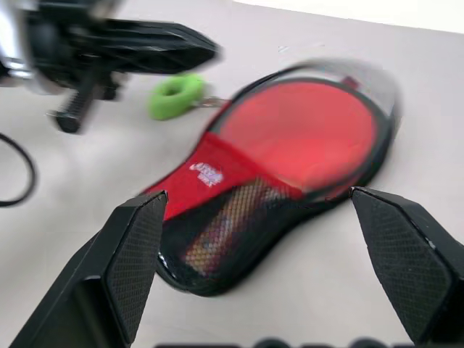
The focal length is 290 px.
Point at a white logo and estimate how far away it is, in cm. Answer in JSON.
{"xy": [206, 174], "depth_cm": 23.5}
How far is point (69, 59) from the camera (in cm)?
18.6
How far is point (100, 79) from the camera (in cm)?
19.3
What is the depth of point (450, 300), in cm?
6.0
